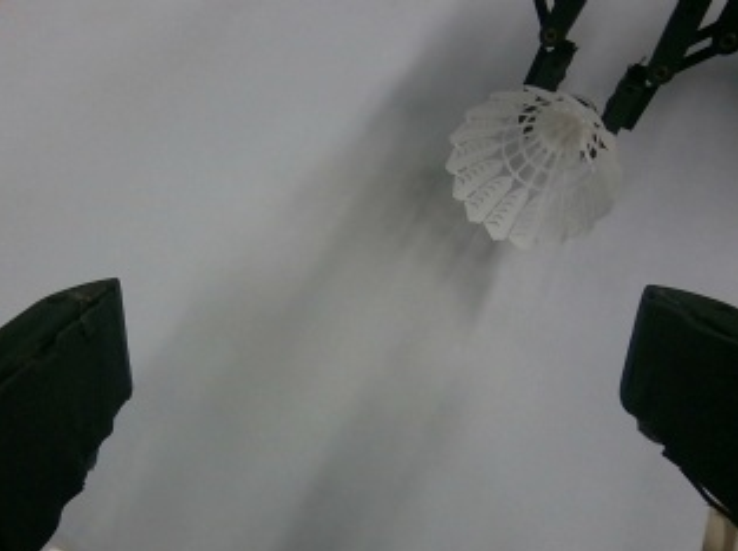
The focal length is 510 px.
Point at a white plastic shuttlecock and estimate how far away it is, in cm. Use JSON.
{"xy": [534, 158], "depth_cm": 22.5}
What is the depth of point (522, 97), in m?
0.218
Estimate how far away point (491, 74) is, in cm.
32.9
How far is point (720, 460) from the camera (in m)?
0.071
